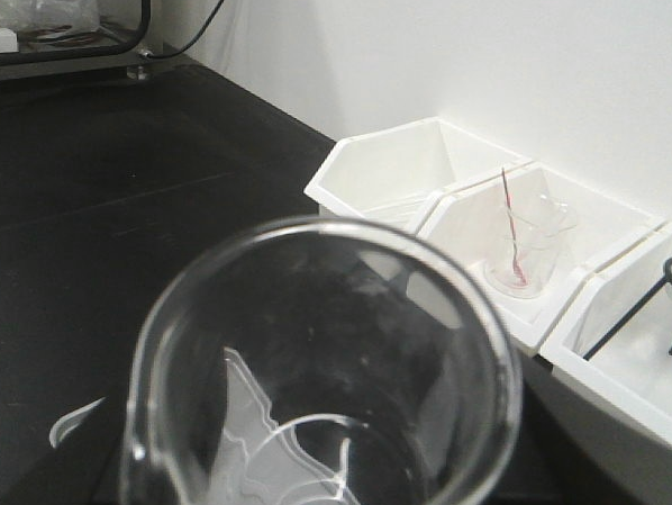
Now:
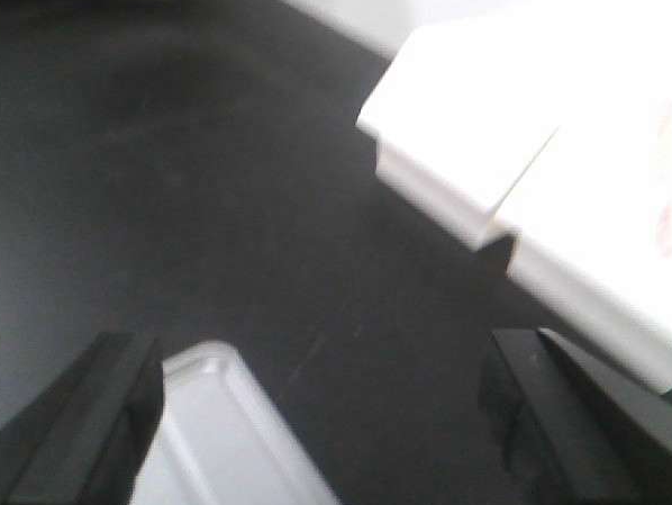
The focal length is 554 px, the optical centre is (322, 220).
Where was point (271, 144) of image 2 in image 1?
[236, 209]
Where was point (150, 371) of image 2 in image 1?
on the gripper
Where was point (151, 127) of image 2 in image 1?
[138, 198]
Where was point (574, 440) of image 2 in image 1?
on the gripper
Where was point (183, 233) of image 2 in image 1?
[174, 281]
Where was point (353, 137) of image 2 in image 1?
[302, 200]
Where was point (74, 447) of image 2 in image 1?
on the gripper
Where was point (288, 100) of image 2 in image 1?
[247, 173]
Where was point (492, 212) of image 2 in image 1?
hidden
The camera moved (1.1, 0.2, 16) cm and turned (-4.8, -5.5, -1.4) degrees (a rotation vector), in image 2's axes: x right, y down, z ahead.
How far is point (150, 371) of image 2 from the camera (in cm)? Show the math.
Same point in image 1: it moves with the camera, so can't triangulate
Depth by eye ~ 10.0 cm
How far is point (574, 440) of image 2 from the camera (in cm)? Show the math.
Same point in image 1: it moves with the camera, so can't triangulate
Depth by eye ~ 7.9 cm
